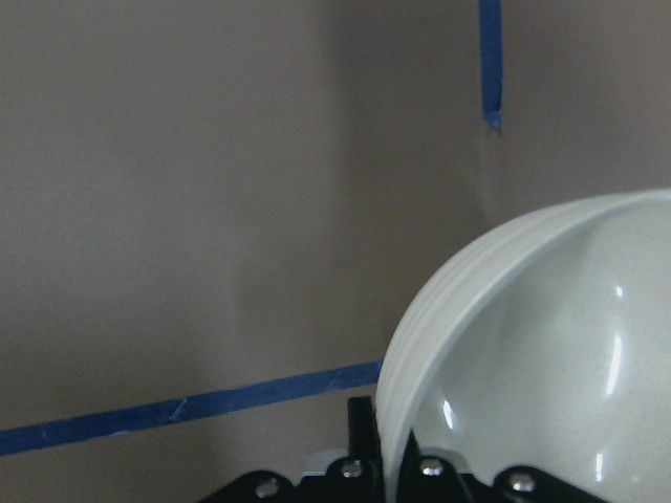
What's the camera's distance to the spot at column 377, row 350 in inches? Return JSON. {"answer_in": 8.1}
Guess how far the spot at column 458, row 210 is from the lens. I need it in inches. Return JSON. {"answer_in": 8.0}
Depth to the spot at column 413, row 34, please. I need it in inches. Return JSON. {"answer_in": 7.3}
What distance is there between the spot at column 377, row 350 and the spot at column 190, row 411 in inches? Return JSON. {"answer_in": 3.1}
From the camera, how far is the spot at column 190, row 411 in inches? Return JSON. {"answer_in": 7.5}
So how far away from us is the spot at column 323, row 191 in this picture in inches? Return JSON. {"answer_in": 7.4}
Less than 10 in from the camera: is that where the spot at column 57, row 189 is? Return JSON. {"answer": true}
